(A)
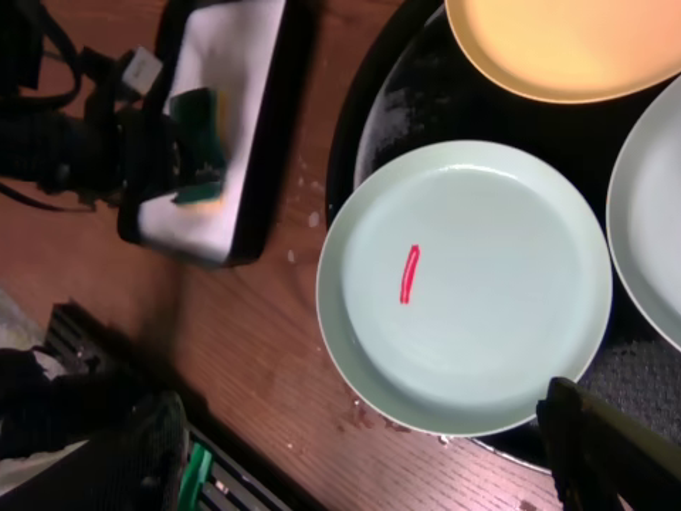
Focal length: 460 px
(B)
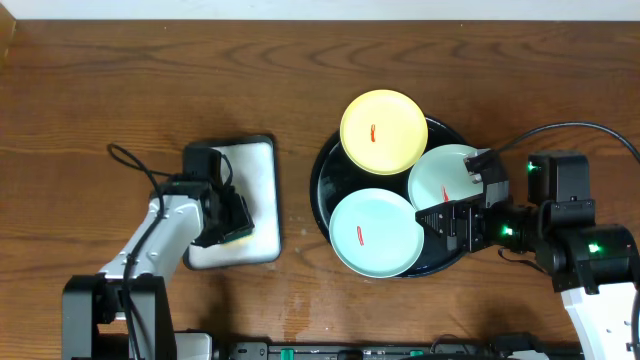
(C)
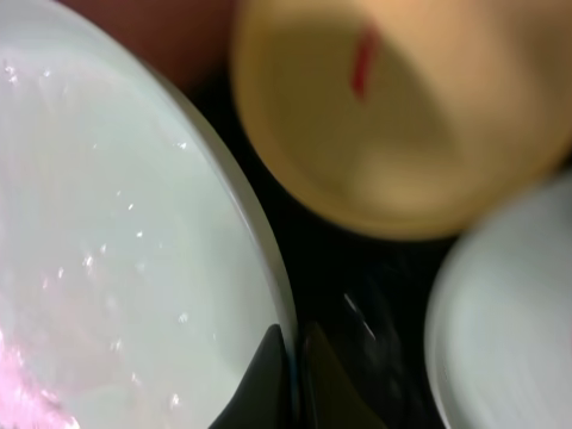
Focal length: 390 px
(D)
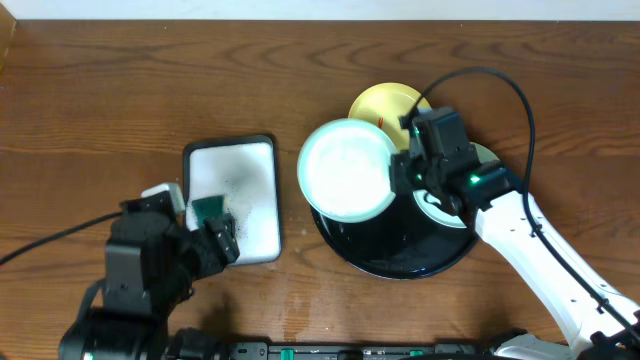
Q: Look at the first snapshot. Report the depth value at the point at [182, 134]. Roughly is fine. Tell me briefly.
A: It's 40 centimeters away.
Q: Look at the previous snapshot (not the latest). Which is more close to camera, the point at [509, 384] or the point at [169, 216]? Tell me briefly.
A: Looks like the point at [169, 216].
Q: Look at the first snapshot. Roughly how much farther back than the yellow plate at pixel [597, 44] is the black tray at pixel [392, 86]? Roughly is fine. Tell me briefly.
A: The black tray at pixel [392, 86] sits 9 centimeters further back.
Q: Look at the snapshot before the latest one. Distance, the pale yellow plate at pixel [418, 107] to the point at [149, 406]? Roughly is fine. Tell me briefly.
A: They're about 19 centimeters apart.
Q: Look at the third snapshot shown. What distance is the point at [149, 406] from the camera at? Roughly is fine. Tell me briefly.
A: Looks like 12 centimeters.
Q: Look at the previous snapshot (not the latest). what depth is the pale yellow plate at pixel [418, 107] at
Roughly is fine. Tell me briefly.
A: The depth is 21 centimeters.
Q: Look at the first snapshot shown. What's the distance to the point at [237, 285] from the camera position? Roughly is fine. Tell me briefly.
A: It's roughly 44 centimeters from the lens.
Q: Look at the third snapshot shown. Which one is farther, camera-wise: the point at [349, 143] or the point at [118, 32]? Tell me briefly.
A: The point at [118, 32] is the farther one.
